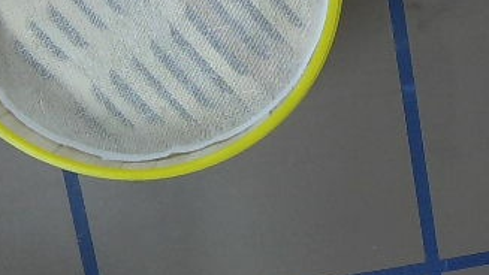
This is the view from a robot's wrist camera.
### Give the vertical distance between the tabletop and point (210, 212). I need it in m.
around 0.000 metres

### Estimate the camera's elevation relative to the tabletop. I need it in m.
around 0.477 metres

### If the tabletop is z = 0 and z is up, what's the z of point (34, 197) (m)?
around 0.000 metres

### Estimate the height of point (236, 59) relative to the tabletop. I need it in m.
around 0.075 metres

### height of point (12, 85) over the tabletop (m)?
around 0.082 metres

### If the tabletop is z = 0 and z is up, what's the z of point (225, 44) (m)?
around 0.075 metres

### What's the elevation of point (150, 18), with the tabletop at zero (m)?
around 0.071 metres

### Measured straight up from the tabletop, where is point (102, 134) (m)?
around 0.081 metres

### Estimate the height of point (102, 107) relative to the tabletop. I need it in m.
around 0.077 metres

